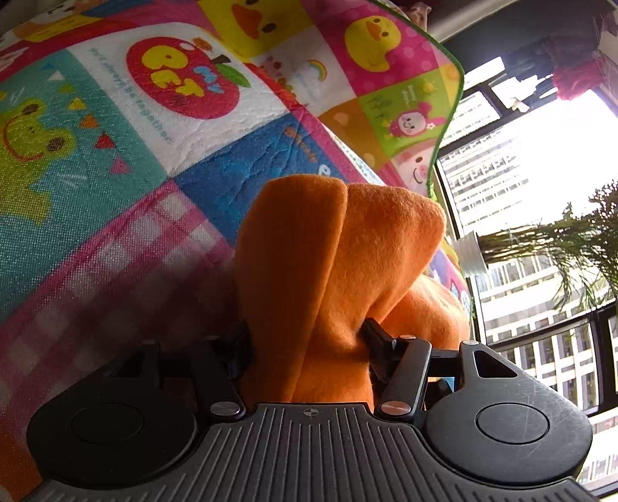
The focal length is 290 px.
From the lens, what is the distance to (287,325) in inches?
3.97

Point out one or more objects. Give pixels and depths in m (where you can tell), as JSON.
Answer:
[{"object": "window", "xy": [533, 216]}, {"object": "orange fleece garment", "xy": [340, 255]}, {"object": "potted plant", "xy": [572, 247]}, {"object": "bright patchwork play mat", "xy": [128, 155], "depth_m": 0.163}]

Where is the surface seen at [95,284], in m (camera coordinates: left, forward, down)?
(0.118, 0.127, 0.015)

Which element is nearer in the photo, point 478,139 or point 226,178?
point 226,178

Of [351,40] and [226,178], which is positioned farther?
[351,40]

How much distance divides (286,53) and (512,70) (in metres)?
2.505

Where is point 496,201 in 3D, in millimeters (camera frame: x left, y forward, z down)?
(-1655, 2157, -481)

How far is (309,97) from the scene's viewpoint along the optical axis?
541 millimetres

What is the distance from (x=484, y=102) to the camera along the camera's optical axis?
2424 mm

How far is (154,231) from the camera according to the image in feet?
0.539

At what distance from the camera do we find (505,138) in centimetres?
216.3

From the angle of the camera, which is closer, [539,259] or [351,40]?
[351,40]

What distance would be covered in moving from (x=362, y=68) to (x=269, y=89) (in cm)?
28.8

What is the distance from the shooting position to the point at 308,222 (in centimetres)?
10.1

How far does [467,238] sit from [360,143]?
4.770 feet

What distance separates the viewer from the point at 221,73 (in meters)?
0.259

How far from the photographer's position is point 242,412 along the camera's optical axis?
0.061 meters

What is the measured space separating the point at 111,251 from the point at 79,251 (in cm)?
2.0
